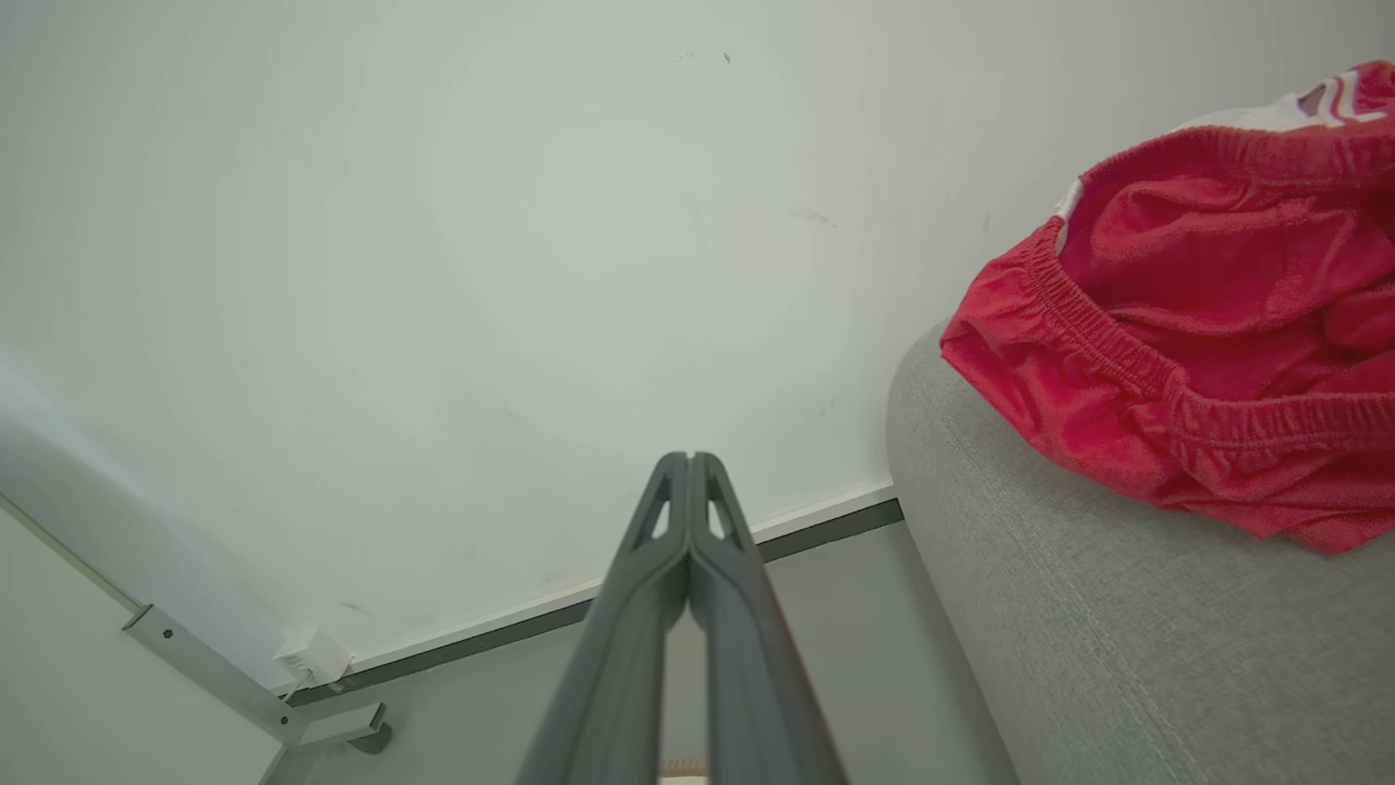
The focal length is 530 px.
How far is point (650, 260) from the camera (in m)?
0.579
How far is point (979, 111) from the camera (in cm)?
49.1
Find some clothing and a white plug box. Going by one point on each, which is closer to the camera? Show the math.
Clothing: at (1169, 336), depth: about 21.5 cm
White plug box: at (312, 655), depth: about 90.6 cm
Comparison: 21.5 < 90.6
Answer: clothing
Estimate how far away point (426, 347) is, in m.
0.644
